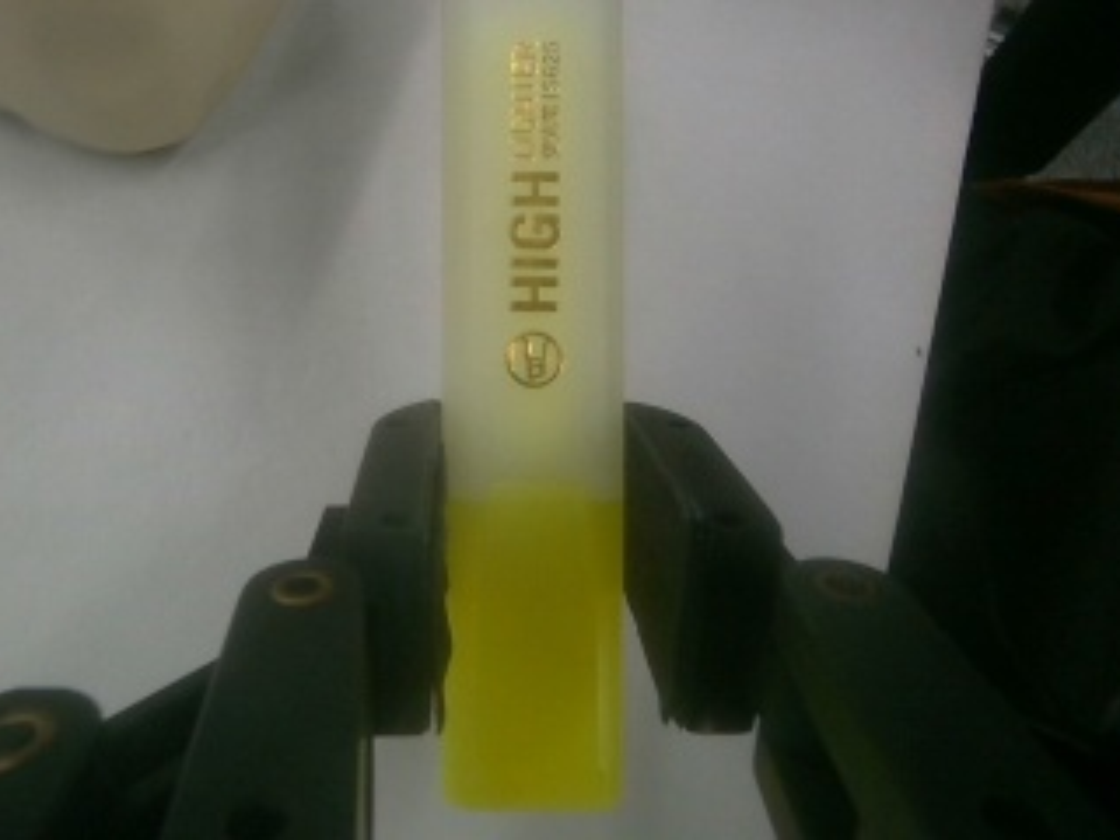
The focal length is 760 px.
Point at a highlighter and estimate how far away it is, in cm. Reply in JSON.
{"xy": [533, 75], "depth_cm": 8.4}
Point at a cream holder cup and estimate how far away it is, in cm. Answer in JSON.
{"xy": [110, 71], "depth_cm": 12.6}
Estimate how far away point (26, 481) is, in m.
0.136
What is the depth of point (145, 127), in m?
0.142
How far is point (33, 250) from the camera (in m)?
0.147
